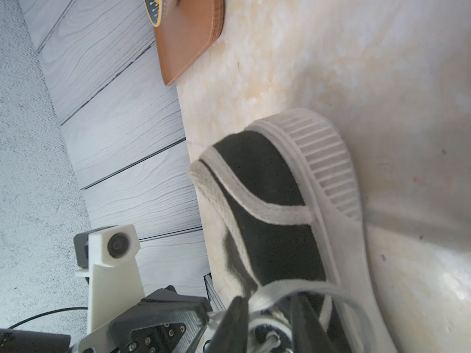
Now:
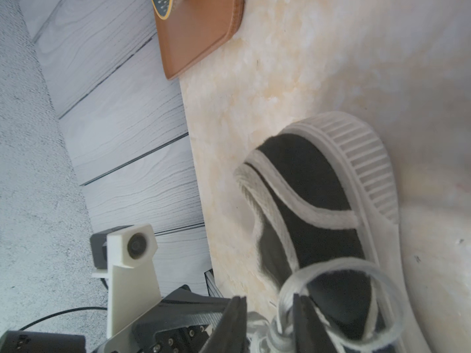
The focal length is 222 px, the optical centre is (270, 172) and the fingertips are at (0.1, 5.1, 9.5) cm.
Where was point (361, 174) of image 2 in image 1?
[316, 169]
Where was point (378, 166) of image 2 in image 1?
[337, 161]
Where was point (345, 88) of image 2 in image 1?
[312, 86]
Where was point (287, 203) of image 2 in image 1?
[237, 198]
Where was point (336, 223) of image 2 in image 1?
[287, 219]
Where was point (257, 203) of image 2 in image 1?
[209, 200]
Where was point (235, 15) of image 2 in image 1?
[216, 19]
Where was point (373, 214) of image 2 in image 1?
[329, 210]
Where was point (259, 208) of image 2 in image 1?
[212, 204]
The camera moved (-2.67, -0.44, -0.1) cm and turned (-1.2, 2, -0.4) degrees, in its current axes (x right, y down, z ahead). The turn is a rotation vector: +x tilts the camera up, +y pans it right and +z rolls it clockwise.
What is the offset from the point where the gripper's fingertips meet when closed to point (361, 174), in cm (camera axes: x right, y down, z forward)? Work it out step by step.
Same point in image 1: (316, 169)
Lens distortion: small
Corrected for the turn = (316, 169) rotated by (1.2, -2, 0.4) degrees = (308, 165)
Disparity in x = 308 - 361 = -53 px
Pixels from centre = 308 - 270 = 38 px
Depth = (focal length * move right - pixels from centre * move ahead) / disparity = (222 * (-2.67) - 38 * (-0.1)) / (-53) = (-592.74 - (-3.8)) / (-53) = -588.94 / (-53) = 11.1 cm
Right of the camera = (x - centre x) * depth / focal length = (361 - 270) * 11.1 / 222 = 4.5 cm
Down from the camera = (y - centre y) * depth / focal length = (174 - 172) * 11.1 / 222 = 0.1 cm
Offset = (right, down, depth) - fingertips = (4.5, 0.1, 11.1) - (0.1, 5.1, 9.5) = (4.4, -5.0, 1.6) cm
Between the fingers? no
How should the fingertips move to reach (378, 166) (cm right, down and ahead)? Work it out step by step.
Same point in image 1: (337, 161)
Lens distortion: small
Corrected for the turn = (337, 161) rotated by (1.2, -2, 0.4) degrees = (329, 157)
Disparity in x = 329 - 378 = -49 px
Pixels from centre = 329 - 270 = 59 px
Depth = (focal length * move right - pixels from centre * move ahead) / disparity = (222 * (-2.67) - 59 * (-0.1)) / (-49) = (-592.74 - (-5.9)) / (-49) = -586.84 / (-49) = 12.0 cm
Right of the camera = (x - centre x) * depth / focal length = (378 - 270) * 12.0 / 222 = 5.8 cm
Down from the camera = (y - centre y) * depth / focal length = (166 - 172) * 12.0 / 222 = -0.3 cm
Offset = (right, down, depth) - fingertips = (5.8, -0.3, 12.0) - (0.1, 5.1, 9.5) = (5.7, -5.4, 2.5) cm
Between the fingers? no
